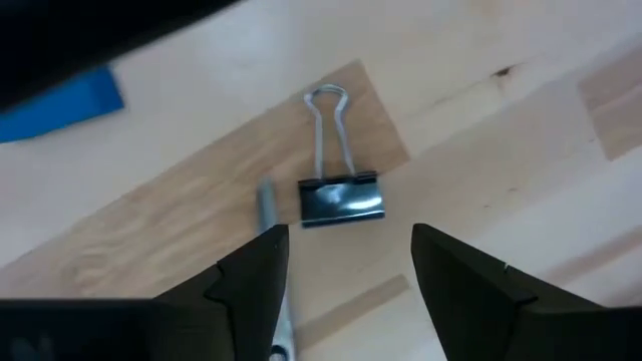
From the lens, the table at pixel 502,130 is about 14 cm away.
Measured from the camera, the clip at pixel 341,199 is 13 cm away.
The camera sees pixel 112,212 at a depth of 14 cm.
